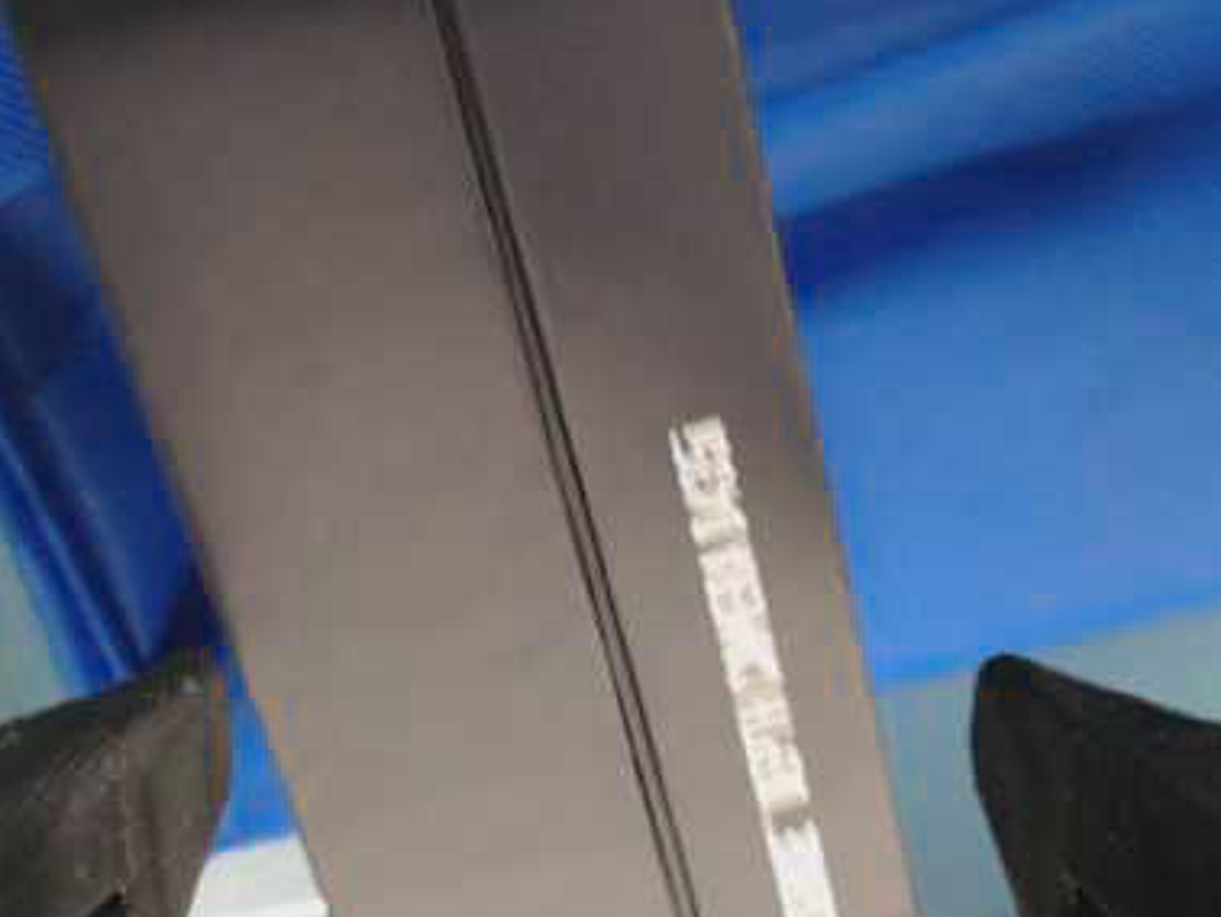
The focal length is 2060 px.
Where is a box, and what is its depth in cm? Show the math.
Location: (521, 518)
Opposite edges: (213, 569), (810, 414)
Apparent size = √((810 - 213)² + (569 - 414)²) = 617 px
Real size ≈ 5.1 cm
Distance = focal length · real size / apparent size = 2060 · 5.1 / 617 = 17.0 cm
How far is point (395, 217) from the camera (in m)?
0.157
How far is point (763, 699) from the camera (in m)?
0.180
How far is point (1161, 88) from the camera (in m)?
0.249
